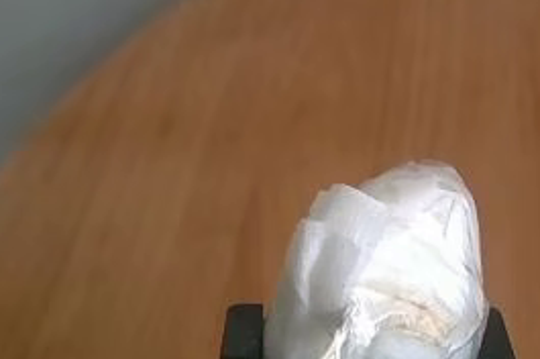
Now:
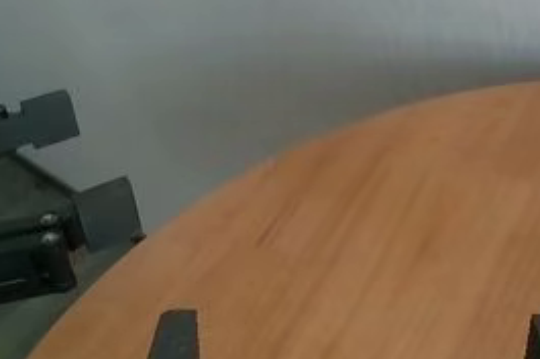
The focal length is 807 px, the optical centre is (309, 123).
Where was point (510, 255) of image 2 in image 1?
[226, 102]
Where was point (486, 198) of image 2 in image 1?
[206, 69]
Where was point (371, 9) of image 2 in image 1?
out of view
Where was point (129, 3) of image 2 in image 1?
out of view
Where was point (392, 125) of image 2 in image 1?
[135, 46]
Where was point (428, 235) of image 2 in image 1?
[168, 115]
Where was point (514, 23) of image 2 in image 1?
out of view
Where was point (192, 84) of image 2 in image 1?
[23, 98]
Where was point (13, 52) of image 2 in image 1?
out of view
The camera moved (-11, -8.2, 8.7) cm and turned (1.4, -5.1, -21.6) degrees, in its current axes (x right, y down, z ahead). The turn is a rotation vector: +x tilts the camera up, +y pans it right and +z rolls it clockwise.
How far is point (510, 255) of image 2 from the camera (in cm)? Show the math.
Match in image 1: (226, 102)
Lens distortion: small
With the camera's turn undone = (226, 102) rotated by (-1.4, 5.1, 21.6) degrees = (306, 106)
Shift in x = 306 − 510 = -204 px
Pixels from centre = 306 − 309 = -3 px
Depth = (focal length × move right − pixels from centre × move ahead) ÷ shift = (807 × (-11) − (-3) × 8.7) ÷ (-204) = (-8877 − (-26.1)) ÷ (-204) = -8850.9 ÷ (-204) = 43.4 cm
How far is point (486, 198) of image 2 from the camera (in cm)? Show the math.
Match in image 1: (206, 69)
Lens distortion: small
With the camera's turn undone = (206, 69) rotated by (-1.4, 5.1, 21.6) degrees = (300, 68)
Shift in x = 300 − 486 = -186 px
Pixels from centre = 300 − 309 = -9 px
Depth = (focal length × move right − pixels from centre × move ahead) ÷ shift = (807 × (-11) − (-9) × 8.7) ÷ (-186) = (-8877 − (-78.3)) ÷ (-186) = -8798.7 ÷ (-186) = 47.3 cm
